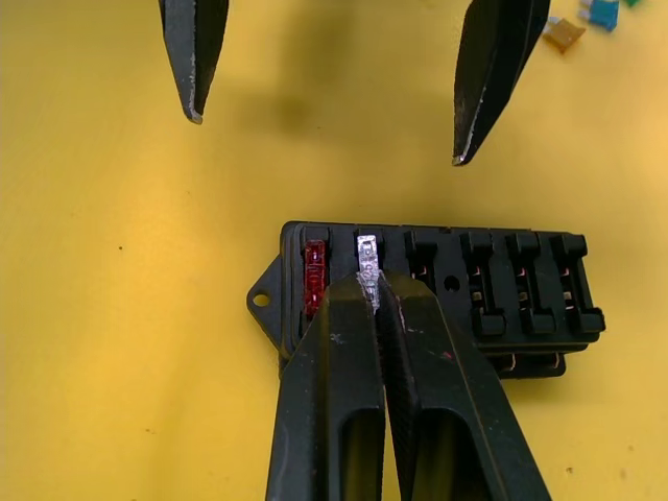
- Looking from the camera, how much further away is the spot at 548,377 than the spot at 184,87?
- about 2.1 cm
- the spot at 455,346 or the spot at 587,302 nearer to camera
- the spot at 455,346
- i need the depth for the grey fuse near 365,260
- about 11.0 cm
